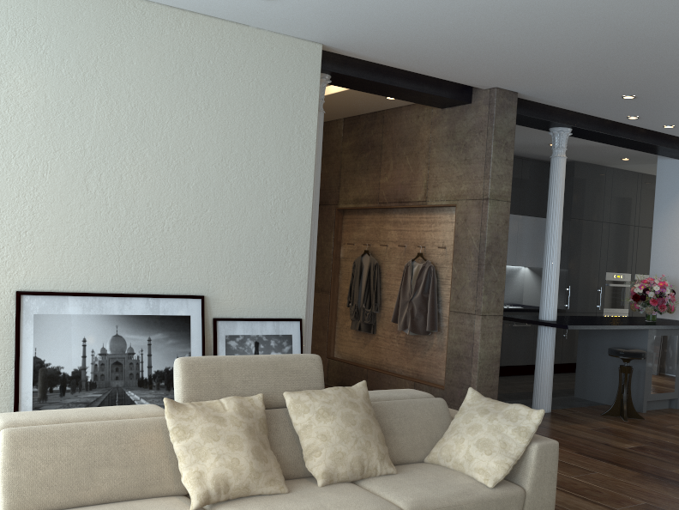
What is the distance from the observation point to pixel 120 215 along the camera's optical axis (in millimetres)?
4800

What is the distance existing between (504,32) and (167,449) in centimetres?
341

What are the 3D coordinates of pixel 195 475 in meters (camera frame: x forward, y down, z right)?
(3.16, 0.92, -0.60)

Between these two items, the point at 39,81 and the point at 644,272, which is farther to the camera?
the point at 644,272

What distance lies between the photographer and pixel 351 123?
8.38 metres

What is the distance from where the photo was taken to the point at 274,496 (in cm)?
331

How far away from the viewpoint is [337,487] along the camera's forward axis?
3.50m

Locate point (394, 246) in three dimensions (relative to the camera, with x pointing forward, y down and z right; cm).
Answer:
(780, -8, 57)

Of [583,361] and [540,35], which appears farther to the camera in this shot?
[583,361]

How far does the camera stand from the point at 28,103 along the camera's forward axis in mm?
4479

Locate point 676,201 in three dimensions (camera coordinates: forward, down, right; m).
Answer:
(9.31, -0.66, 4.14)

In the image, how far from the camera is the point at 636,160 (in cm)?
1025

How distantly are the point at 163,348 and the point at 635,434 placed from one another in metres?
4.49

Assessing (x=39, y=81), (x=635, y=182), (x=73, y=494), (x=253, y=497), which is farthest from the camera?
(x=635, y=182)

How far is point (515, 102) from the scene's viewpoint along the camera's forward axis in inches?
264

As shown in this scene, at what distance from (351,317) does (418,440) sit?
13.7 ft

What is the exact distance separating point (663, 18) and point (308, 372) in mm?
2981

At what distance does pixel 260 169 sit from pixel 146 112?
0.88 meters

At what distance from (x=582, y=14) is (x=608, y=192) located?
6.94 m

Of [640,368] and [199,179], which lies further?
[640,368]

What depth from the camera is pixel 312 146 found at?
5570mm

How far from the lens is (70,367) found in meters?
4.57

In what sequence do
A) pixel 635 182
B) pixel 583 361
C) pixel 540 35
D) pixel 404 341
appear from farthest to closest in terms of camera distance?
1. pixel 635 182
2. pixel 583 361
3. pixel 404 341
4. pixel 540 35
